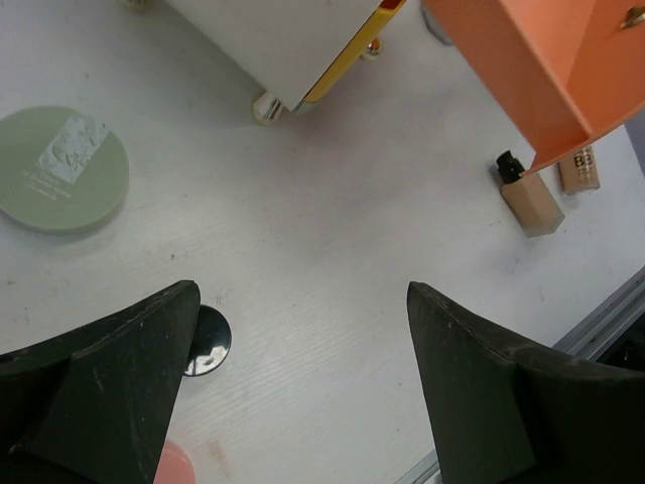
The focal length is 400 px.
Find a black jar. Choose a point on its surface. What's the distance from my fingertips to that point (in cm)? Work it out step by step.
Where the fingertips would meet: pixel (300, 290), depth ≈ 14.9 cm
Black jar: pixel (207, 341), depth ≈ 25.2 cm
Forward = object depth − fingertip depth = 25.2 − 14.9 = 10.3 cm
Right of the fingertips ≈ -6.3 cm
Down from the fingertips ≈ 4.4 cm
Total distance = √(forward² + right² + down²) = √(10.3² + (-6.3)² + 4.4²) = 12.9 cm
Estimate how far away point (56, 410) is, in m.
0.070
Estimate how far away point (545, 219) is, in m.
0.423
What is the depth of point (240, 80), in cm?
32.1
